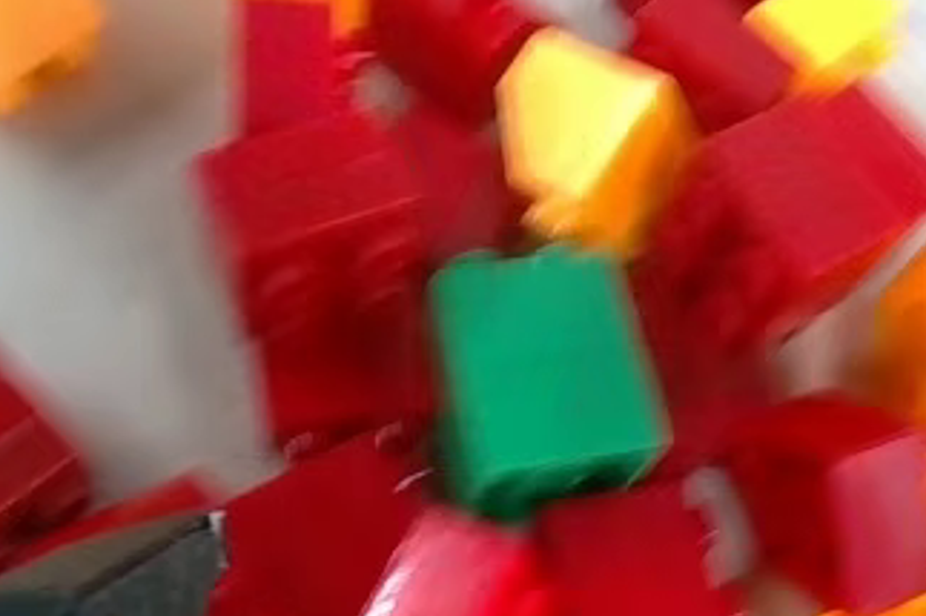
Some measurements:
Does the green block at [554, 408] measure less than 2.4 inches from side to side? yes
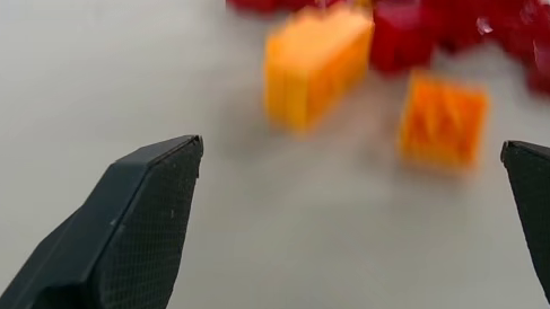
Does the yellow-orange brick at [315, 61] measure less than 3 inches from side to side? yes
